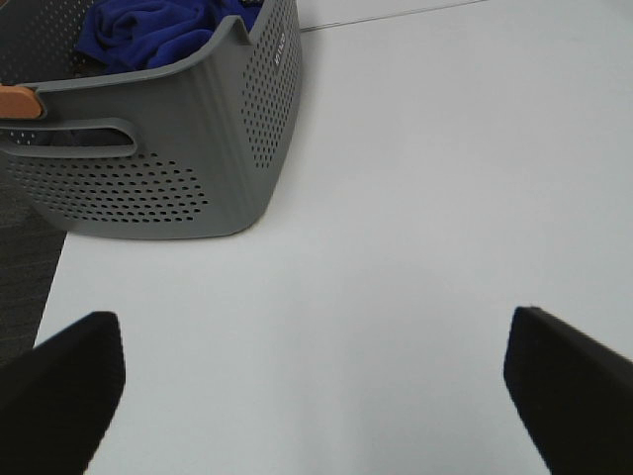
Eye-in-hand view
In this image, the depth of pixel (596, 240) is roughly 42 cm.
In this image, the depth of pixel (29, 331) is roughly 125 cm.
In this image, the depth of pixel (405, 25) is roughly 68 cm.
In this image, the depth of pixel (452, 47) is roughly 63 cm.
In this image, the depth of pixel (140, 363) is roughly 40 cm.
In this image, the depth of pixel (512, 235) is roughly 43 cm.
